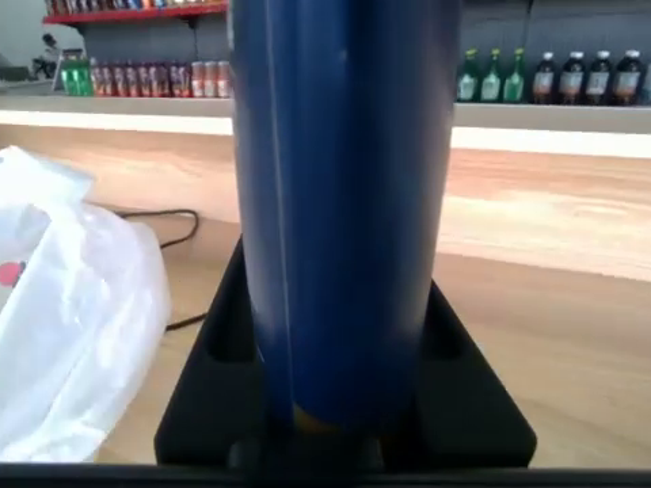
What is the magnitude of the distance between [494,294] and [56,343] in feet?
1.313

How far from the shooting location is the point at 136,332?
26.7 cm

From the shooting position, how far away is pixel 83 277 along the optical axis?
0.246 m

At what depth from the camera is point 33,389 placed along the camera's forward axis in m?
0.214

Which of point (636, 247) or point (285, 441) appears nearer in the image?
point (285, 441)

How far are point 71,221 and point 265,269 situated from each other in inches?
9.77

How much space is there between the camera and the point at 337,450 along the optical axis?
66 millimetres

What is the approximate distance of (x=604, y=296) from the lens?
469mm

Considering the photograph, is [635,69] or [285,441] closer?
[285,441]

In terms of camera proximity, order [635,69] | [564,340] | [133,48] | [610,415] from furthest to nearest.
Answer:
[133,48] → [635,69] → [564,340] → [610,415]

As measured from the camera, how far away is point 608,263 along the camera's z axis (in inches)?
19.49

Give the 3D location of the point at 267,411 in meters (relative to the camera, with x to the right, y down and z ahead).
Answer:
(-0.009, 0.026, 0.068)

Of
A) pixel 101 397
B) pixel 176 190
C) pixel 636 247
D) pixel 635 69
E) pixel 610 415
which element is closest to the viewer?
pixel 101 397

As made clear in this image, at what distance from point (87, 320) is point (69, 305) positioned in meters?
0.014

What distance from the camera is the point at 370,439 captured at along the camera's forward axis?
0.067 m

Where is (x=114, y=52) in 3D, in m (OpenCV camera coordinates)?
(-1.029, -0.939, 2.076)

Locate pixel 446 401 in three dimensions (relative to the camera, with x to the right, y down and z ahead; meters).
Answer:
(0.019, 0.025, 0.072)

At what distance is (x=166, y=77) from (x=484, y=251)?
6.407 ft

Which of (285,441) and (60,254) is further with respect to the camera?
(60,254)

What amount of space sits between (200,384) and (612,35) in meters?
1.966

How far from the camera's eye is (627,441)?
0.317 m

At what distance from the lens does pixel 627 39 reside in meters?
1.588

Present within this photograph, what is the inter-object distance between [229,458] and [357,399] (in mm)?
20
